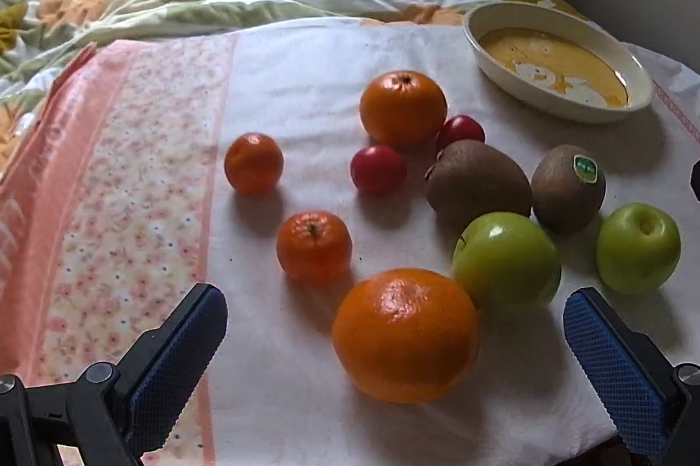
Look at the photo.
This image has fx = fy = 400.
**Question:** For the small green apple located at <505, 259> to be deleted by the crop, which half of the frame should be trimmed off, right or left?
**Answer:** Right

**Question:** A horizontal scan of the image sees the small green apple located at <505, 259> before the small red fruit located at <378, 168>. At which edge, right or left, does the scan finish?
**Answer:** Left

